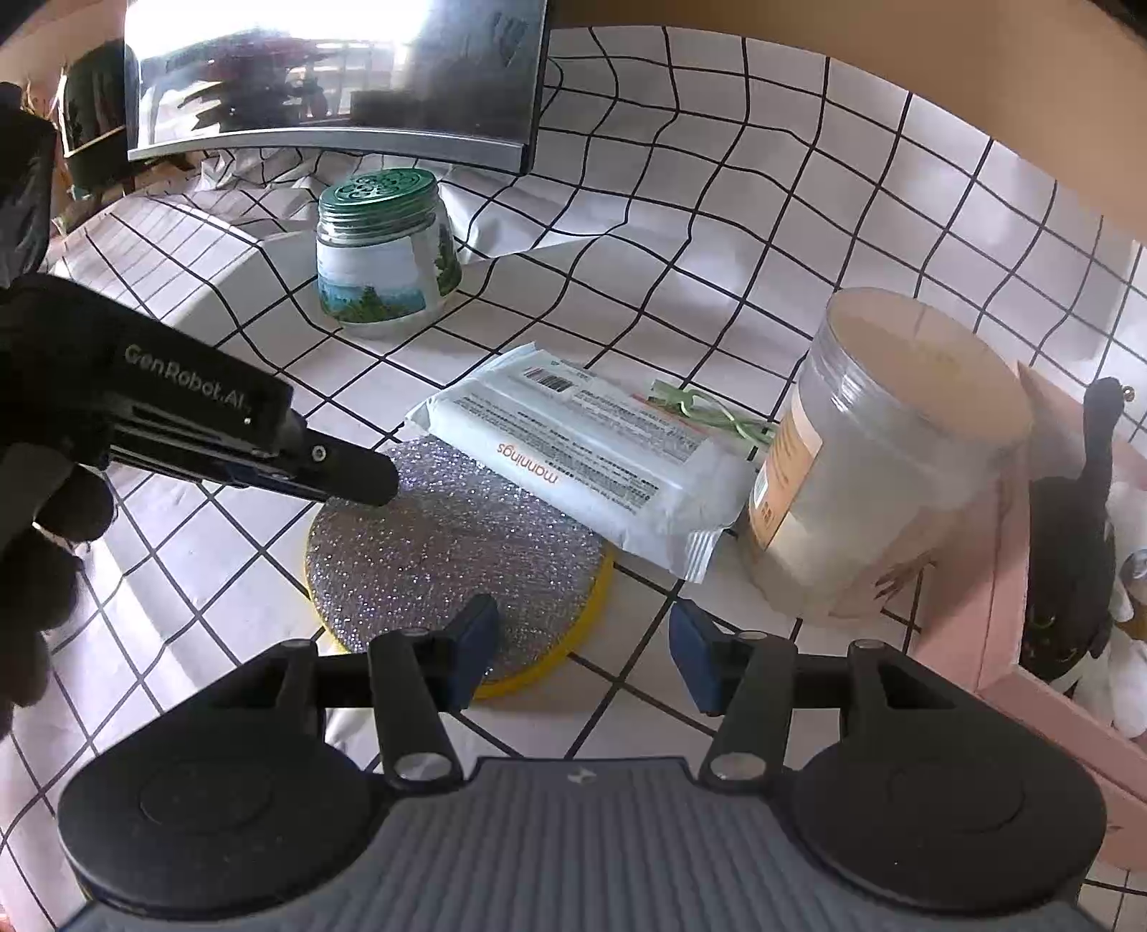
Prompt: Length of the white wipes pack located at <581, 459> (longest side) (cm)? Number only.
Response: 12.2

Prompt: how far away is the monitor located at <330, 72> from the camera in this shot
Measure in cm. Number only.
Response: 24.6

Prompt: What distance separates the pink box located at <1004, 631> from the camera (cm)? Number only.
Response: 11.3

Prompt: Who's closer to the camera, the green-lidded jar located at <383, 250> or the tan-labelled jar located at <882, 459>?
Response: tan-labelled jar

